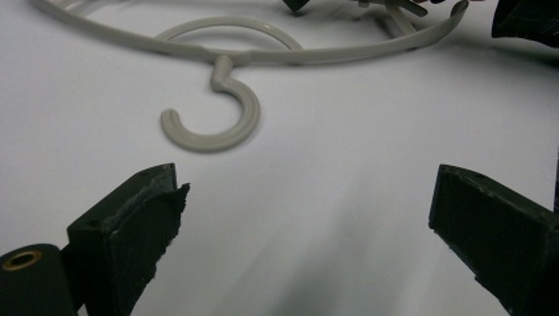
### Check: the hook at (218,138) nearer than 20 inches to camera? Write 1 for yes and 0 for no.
1

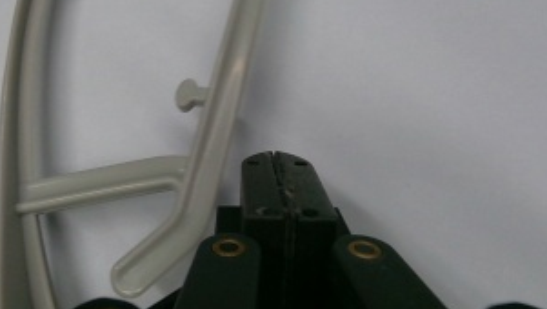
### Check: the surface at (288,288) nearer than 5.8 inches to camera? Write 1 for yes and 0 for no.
1

